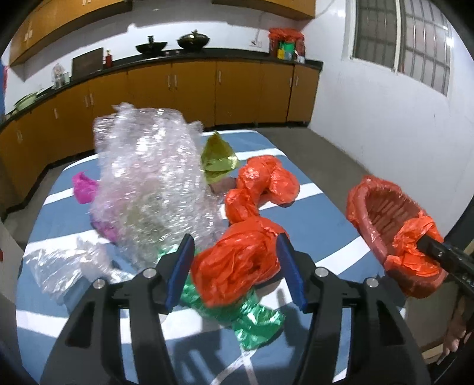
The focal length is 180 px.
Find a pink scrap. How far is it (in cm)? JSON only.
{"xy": [84, 186], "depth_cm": 16.1}
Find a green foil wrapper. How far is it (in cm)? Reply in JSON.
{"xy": [251, 317], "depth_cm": 11.8}
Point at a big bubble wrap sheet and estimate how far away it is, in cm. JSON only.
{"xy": [147, 184], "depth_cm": 16.8}
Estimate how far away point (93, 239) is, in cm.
18.9
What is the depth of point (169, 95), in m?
1.299
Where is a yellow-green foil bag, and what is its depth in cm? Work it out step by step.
Pixel: (218, 160)
Edges: (205, 143), (226, 176)
Size in pixels = sqrt((226 - 205)^2 + (176 - 143)^2) = 39 px
Actual size ≈ 5.7 cm
Depth = focal length * actual size / size in pixels = 180 * 5.7 / 39 = 26.3 cm
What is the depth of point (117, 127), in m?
0.130
